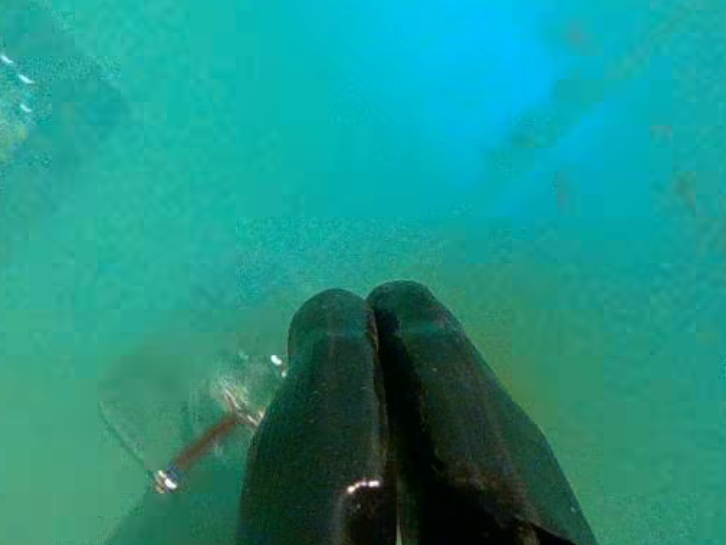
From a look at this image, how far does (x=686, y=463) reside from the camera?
0.344ft

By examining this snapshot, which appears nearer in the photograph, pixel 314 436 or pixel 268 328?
pixel 314 436

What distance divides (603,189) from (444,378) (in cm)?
5.8

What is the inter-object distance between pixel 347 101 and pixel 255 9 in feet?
0.09

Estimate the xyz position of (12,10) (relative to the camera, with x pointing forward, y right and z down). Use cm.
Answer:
(12.0, -7.4, -5.6)

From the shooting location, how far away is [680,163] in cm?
10.6

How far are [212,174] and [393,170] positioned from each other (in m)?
0.04

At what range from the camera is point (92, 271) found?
4.71 inches

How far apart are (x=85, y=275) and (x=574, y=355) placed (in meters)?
0.10

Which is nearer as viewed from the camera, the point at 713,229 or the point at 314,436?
the point at 314,436

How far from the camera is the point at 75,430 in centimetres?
12.2

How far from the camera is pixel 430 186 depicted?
0.11 metres

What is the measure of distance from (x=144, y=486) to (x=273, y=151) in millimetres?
76

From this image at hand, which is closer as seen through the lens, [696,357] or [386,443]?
[386,443]

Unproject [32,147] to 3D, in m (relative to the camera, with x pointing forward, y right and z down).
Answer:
(0.120, -0.070, -0.027)

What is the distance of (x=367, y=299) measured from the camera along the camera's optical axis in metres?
0.10

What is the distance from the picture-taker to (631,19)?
106 millimetres

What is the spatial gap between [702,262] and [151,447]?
0.368 ft

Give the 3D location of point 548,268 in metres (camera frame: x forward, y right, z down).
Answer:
(0.109, 0.034, -0.001)

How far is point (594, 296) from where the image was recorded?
4.25 inches

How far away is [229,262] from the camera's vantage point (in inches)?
4.60
